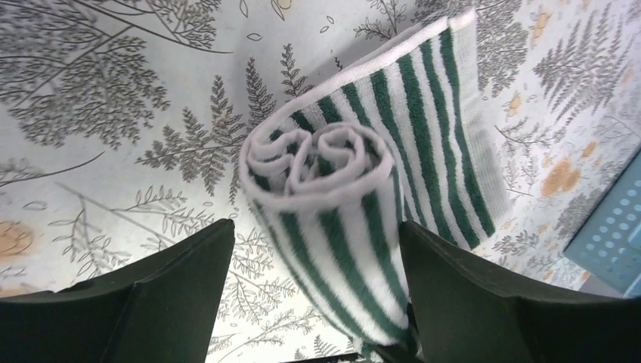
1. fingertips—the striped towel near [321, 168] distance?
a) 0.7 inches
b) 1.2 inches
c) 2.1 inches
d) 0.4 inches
b)
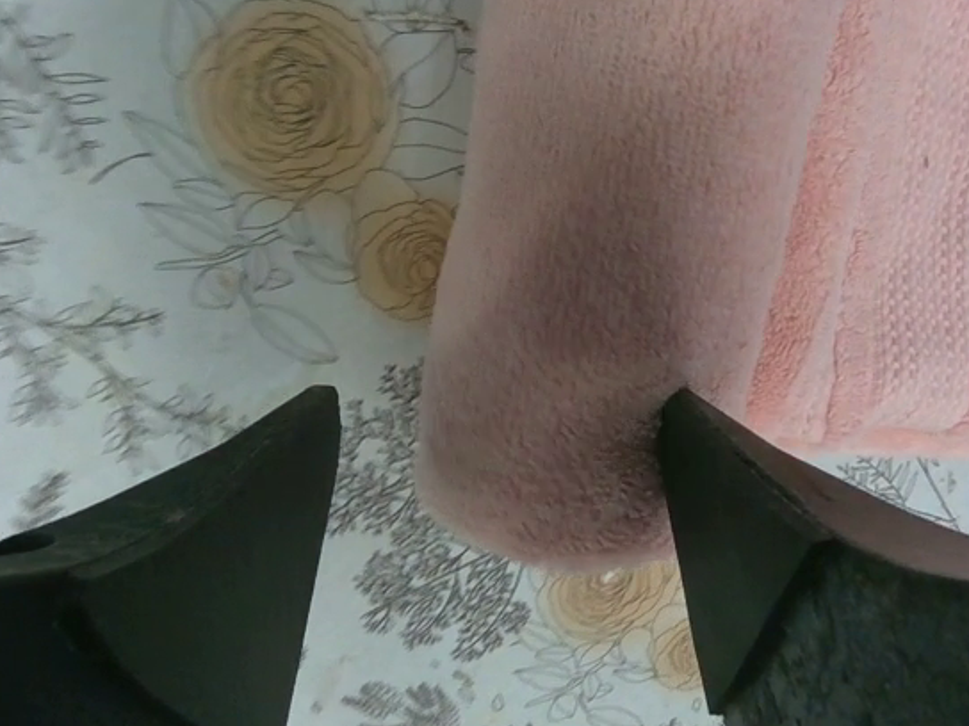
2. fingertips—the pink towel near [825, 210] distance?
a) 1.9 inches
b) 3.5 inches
b)
